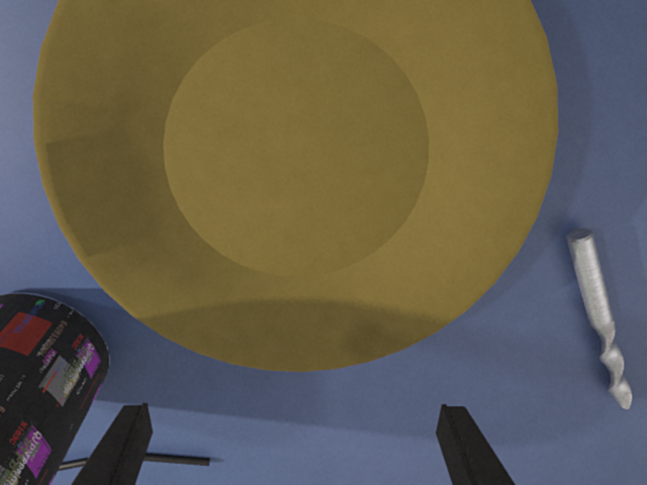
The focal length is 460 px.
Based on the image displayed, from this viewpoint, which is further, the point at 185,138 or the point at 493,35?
the point at 185,138

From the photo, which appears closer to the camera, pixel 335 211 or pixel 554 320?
pixel 335 211

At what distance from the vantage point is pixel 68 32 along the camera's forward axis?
149mm

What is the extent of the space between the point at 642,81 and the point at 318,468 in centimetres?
26.8

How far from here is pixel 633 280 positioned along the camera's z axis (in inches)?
9.28

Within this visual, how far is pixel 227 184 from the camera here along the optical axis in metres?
0.20

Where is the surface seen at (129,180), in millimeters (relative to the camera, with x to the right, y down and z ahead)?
(-82, -26, 188)

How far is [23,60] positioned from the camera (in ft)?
0.57

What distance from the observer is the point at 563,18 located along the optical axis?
177 mm

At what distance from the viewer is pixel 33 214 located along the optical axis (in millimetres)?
203

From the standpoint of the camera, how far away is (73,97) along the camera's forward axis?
0.532 ft

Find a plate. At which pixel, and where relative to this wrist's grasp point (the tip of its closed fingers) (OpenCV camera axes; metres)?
(295, 165), offset (-0.003, -0.089, 0.048)

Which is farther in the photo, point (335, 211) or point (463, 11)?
point (335, 211)

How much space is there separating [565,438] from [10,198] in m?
0.33

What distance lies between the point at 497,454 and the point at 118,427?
24.8cm

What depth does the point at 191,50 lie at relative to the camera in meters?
0.17

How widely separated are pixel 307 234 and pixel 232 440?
0.15 meters

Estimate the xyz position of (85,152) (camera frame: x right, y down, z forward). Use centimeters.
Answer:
(-9.3, -3.5, 17.4)
